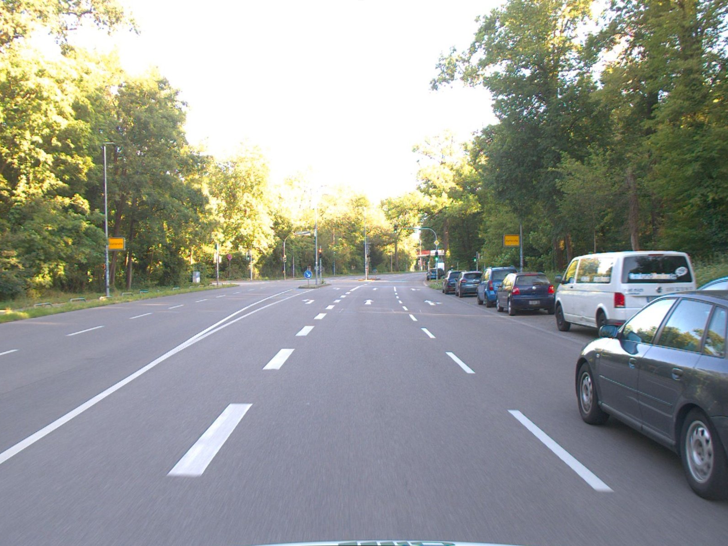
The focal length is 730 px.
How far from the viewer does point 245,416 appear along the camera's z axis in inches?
306

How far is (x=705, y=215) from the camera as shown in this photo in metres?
29.0

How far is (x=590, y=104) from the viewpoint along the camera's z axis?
38282 mm

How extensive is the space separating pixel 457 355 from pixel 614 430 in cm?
650

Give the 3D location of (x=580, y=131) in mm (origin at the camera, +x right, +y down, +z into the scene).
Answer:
(12021, -7506, 40859)

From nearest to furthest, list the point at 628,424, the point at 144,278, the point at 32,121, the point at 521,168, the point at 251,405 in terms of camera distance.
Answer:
the point at 628,424 → the point at 251,405 → the point at 32,121 → the point at 521,168 → the point at 144,278

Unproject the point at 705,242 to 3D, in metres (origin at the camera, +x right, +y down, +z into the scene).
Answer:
(13.64, -1.15, 29.45)

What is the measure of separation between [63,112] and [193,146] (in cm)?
1760

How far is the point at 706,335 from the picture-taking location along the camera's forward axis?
18.0 ft

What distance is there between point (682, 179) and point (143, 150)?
33.4 m

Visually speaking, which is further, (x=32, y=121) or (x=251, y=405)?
(x=32, y=121)

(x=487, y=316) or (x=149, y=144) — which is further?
(x=149, y=144)

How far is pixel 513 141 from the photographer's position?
43.8 meters

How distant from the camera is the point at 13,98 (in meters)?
39.1

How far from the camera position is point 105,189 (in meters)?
44.4

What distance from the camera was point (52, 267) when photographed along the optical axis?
34708mm

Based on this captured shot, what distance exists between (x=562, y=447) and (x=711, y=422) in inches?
66.9

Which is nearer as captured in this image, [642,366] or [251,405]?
[642,366]

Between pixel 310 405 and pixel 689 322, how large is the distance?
4311 mm

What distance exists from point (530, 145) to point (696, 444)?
38.0m

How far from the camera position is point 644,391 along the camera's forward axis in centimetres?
627

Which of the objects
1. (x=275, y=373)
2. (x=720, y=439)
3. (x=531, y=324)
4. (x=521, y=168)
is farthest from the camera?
(x=521, y=168)

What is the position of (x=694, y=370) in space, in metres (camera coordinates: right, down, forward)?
(2.43, 0.68, 5.43)
